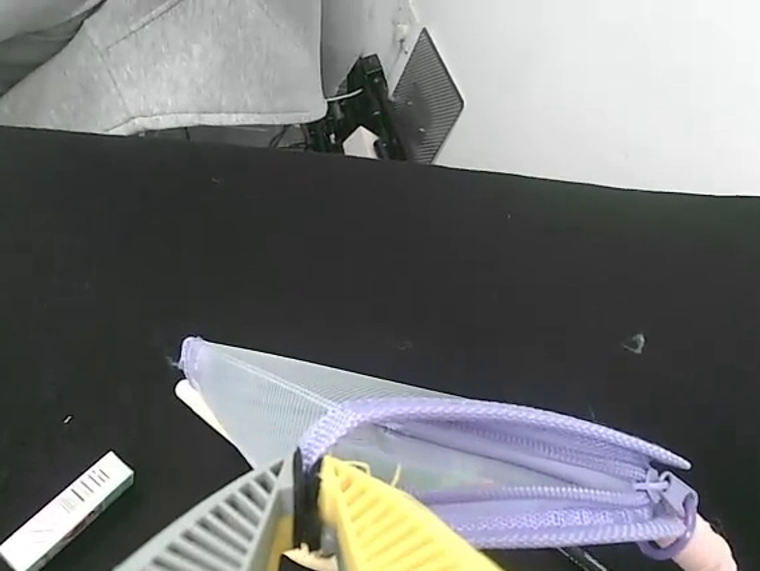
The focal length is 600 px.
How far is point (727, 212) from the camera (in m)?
0.569
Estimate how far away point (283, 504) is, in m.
0.113
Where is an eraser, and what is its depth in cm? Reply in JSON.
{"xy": [27, 551], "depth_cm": 25.8}
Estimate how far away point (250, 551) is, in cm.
9.5
